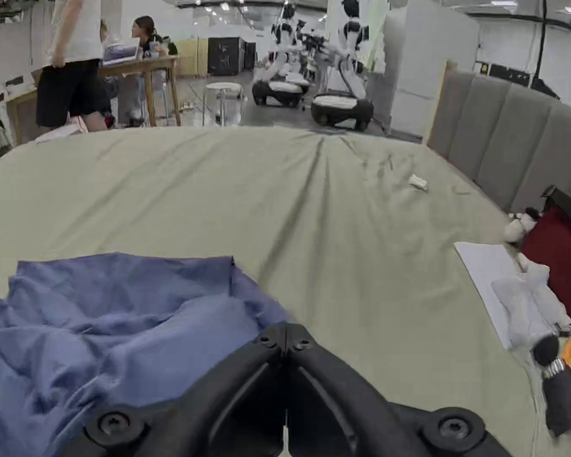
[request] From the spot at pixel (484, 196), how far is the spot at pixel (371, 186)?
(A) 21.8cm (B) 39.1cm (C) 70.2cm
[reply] (B)
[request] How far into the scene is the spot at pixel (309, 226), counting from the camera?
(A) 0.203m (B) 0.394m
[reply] (B)
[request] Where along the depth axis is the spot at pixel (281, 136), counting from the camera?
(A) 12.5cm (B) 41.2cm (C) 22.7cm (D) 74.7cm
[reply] (D)
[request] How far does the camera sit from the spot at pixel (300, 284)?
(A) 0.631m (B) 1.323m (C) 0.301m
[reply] (C)
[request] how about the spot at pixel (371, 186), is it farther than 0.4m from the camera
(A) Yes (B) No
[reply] (A)
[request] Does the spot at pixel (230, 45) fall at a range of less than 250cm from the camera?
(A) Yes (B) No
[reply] (B)
